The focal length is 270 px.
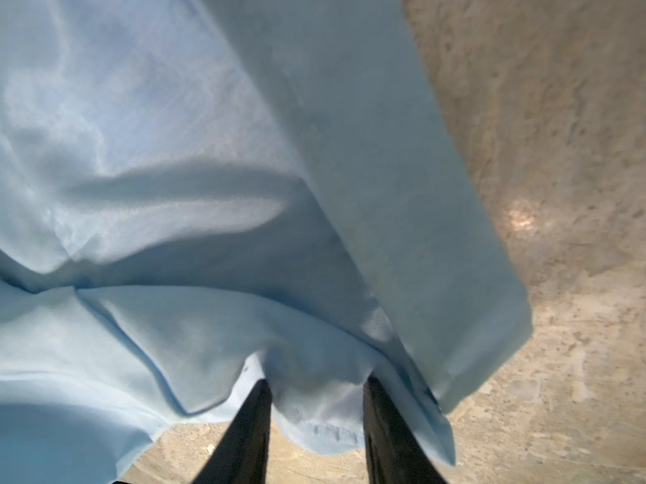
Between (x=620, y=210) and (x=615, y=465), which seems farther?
(x=615, y=465)

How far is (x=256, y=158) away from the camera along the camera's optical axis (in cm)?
7.7

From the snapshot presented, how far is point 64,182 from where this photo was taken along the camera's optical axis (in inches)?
3.59

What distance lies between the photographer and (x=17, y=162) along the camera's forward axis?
0.092 m

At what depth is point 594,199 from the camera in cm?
7.0

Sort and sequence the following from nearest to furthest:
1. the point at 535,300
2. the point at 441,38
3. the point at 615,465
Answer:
the point at 441,38 → the point at 535,300 → the point at 615,465

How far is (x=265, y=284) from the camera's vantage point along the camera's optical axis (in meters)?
0.096

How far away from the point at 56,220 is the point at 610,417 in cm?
21.3

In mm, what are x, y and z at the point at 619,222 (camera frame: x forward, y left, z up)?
(71, -75, 5)

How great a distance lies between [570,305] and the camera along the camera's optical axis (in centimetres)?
8.5

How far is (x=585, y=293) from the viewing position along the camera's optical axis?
0.270ft

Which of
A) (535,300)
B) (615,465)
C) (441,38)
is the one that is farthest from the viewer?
(615,465)

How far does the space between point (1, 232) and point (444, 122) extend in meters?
0.165

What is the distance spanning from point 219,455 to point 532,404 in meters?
0.115

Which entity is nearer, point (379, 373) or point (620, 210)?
point (620, 210)

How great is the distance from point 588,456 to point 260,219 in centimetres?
15.5

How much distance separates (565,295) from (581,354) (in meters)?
0.024

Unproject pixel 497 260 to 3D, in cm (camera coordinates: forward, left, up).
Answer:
(8.3, -5.2, -0.5)

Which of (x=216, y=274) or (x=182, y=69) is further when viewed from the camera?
(x=216, y=274)

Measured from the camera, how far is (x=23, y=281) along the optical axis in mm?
118

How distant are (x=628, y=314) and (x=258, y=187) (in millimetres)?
113

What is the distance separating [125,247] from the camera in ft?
0.326

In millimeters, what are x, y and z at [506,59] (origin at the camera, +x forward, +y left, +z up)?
(62, -41, 38)
